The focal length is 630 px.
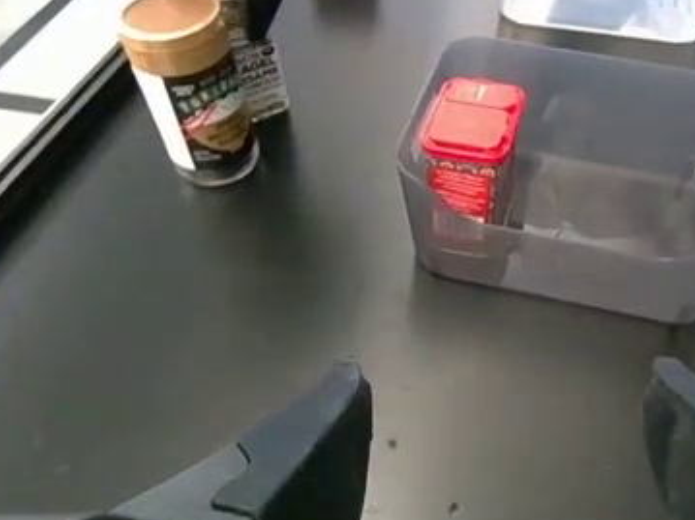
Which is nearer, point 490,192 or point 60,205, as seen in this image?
point 490,192

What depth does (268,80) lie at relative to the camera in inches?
18.75

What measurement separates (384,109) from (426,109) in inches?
5.43

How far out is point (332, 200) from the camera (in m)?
0.436

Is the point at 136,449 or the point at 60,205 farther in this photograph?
the point at 60,205

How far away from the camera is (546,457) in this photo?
0.302 metres

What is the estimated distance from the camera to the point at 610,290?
0.332 metres

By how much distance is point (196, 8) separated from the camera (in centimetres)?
38.9

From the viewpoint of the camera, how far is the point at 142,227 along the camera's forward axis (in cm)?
43.9

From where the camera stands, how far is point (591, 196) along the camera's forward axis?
0.408 m

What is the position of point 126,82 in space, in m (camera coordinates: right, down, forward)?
(-0.172, -0.142, 0.538)

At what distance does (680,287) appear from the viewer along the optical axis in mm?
310

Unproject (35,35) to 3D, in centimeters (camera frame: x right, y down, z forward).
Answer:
(-103.4, -75.6, 232.9)

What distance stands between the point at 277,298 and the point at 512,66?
206 millimetres

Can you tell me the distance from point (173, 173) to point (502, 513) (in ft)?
1.057

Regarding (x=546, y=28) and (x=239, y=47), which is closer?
(x=239, y=47)

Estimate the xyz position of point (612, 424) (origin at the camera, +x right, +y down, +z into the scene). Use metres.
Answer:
(0.138, 0.086, 0.308)

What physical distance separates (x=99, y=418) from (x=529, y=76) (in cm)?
32.0

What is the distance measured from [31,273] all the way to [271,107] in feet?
0.657

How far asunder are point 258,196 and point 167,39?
0.379 feet

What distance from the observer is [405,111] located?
490 mm

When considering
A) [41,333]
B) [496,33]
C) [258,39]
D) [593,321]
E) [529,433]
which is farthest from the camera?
[496,33]

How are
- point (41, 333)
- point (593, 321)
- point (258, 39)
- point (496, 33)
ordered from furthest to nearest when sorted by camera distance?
point (496, 33) > point (258, 39) > point (41, 333) > point (593, 321)
